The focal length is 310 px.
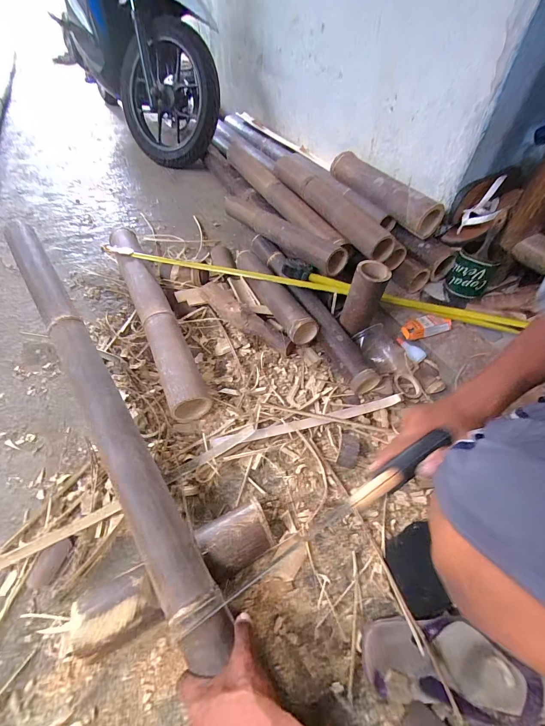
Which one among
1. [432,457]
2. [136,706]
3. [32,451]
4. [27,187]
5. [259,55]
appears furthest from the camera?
[259,55]

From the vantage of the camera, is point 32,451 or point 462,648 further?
point 32,451

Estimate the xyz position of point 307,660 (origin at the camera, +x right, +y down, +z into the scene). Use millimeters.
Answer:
(47, 403, 413)

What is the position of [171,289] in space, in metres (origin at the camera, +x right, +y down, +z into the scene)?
(-0.280, -0.205, 0.851)

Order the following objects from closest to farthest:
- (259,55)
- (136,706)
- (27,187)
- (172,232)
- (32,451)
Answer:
1. (136,706)
2. (32,451)
3. (172,232)
4. (27,187)
5. (259,55)

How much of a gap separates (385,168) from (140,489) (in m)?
1.050

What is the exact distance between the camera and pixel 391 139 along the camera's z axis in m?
0.878

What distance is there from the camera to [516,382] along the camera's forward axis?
37.6 cm

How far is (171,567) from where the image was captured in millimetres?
395

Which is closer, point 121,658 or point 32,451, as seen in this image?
point 121,658

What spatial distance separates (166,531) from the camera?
1.373 ft

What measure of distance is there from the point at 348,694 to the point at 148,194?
1.403 m

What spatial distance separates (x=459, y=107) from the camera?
27.34 inches

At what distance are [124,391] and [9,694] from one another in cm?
45.0

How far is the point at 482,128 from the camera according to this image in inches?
26.04

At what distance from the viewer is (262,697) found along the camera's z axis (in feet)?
1.004

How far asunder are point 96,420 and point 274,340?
39.4 cm

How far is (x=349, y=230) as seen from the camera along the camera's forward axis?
76.4 cm

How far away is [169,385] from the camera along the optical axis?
1.895ft

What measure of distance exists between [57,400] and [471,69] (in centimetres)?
112.7

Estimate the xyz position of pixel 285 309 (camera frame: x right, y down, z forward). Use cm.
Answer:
(3.0, -12.5, 71.0)

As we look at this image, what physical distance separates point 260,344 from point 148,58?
1101 mm

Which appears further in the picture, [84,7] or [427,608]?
[84,7]
